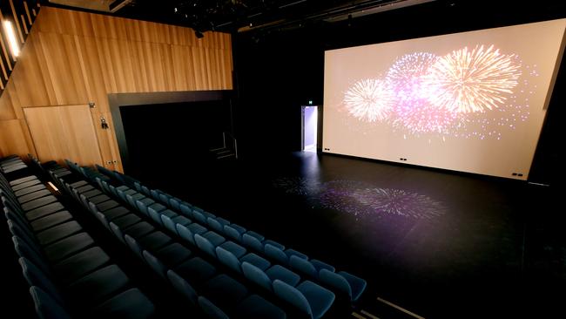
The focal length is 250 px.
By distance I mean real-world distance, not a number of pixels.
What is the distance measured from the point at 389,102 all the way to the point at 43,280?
7156 millimetres

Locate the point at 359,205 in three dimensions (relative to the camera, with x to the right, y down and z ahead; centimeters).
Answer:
(146, 88, 488)

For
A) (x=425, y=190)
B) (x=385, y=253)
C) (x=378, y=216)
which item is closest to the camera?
(x=385, y=253)

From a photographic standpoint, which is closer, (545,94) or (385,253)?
(385,253)

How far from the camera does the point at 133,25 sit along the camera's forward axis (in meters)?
6.08

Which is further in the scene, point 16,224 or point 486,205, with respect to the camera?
point 486,205

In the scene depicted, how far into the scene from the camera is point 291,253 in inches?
122

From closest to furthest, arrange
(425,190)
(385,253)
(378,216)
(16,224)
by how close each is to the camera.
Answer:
1. (16,224)
2. (385,253)
3. (378,216)
4. (425,190)

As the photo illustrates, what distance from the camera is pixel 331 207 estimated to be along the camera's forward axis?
4824 millimetres

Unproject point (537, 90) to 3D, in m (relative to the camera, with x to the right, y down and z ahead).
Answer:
(5.08, -1.38, 5.08)

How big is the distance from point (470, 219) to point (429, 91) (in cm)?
330

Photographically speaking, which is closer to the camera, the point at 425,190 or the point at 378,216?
the point at 378,216

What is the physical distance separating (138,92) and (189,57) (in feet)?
5.76

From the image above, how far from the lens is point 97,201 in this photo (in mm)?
3787

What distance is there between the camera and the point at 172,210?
4043mm

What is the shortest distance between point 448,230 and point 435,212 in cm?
61

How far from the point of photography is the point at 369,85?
7055 mm

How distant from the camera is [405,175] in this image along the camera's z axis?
20.9ft

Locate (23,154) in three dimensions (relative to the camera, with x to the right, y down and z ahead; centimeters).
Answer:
(-518, -10, 507)

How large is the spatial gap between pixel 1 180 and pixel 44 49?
3.04 m

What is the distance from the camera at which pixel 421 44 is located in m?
6.12

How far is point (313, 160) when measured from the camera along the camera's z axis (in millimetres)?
7922

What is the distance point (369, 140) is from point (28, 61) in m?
7.97
